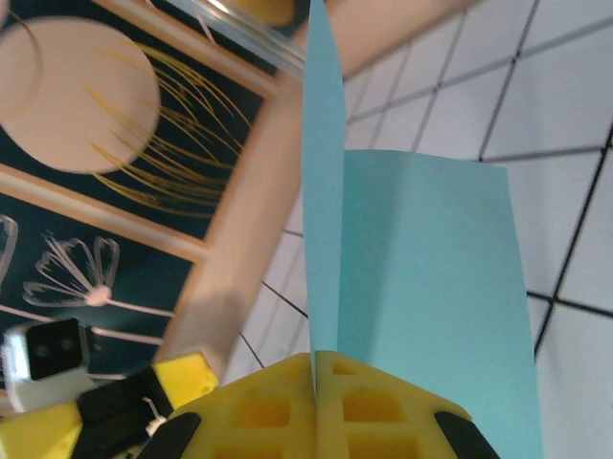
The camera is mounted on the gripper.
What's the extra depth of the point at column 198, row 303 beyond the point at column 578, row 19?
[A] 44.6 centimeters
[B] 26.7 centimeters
[A] 44.6 centimeters

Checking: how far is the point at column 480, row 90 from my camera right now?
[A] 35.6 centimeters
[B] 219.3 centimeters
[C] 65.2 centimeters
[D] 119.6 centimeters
[A] 35.6 centimeters

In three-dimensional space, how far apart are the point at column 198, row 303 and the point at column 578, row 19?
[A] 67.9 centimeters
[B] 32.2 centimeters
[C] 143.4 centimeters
[A] 67.9 centimeters

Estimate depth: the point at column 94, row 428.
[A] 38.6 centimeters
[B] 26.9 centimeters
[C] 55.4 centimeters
[B] 26.9 centimeters

